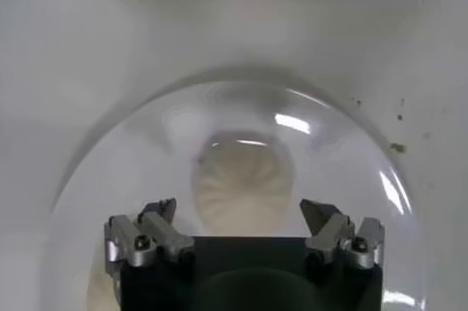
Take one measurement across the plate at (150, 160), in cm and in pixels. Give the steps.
Physical size ≈ 30.7 cm
Opposite edges: (60, 196), (407, 195)
Size in the image = √((407 − 60)² + (196 − 195)²) = 347 px
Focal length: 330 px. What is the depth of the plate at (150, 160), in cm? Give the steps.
Depth = focal length × physical size ÷ size in the image = 330 × 30.7 ÷ 347 = 29.2 cm
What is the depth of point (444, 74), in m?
0.332
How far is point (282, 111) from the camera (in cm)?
29.8
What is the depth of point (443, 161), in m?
0.323
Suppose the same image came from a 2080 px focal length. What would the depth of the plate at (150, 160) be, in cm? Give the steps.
Depth = focal length × physical size ÷ size in the image = 2080 × 30.7 ÷ 347 = 184.0 cm
